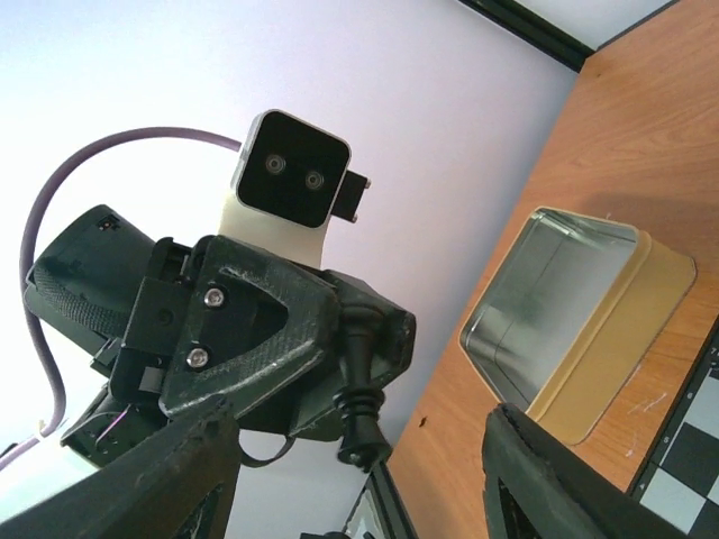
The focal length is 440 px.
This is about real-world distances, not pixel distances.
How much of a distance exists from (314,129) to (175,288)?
8.7cm

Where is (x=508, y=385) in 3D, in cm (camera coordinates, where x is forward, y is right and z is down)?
(46.0, 15.7, 12.4)

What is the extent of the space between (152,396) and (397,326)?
0.104 meters

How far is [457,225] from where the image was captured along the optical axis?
0.729 metres

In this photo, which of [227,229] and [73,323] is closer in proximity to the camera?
[227,229]

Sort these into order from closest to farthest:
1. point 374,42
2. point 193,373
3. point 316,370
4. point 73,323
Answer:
point 193,373
point 316,370
point 73,323
point 374,42

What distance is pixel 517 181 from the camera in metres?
0.738

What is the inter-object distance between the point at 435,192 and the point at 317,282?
0.633 m

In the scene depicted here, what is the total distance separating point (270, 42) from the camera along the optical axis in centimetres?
66.9

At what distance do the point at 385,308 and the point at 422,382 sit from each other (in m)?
0.640

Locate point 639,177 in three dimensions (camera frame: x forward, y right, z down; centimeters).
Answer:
(43.8, 28.3, -9.0)

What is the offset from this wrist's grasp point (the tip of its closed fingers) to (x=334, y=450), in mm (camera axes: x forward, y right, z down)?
(629, -42, 271)

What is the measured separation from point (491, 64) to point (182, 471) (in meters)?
0.789

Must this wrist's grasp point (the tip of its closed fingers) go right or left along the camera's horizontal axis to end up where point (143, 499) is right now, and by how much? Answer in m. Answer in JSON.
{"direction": "left", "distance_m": 0.030}

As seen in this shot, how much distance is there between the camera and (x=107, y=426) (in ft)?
0.836

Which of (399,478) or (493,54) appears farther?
(493,54)

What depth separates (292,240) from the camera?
0.649 feet

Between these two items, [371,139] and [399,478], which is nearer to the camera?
[399,478]

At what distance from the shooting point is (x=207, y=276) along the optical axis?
0.157 m

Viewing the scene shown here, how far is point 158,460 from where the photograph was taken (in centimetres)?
6.3

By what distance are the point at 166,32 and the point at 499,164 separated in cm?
55.5

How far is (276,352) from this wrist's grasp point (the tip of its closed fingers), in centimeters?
3.2

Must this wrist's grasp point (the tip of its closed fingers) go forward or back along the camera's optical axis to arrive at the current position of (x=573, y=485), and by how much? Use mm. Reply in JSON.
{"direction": "back", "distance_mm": 36}

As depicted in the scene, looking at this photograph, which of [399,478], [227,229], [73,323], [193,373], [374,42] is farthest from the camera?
[374,42]

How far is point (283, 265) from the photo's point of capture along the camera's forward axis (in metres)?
0.132

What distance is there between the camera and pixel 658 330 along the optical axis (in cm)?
33.4

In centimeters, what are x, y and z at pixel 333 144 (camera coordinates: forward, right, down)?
(19.2, -1.1, -5.4)
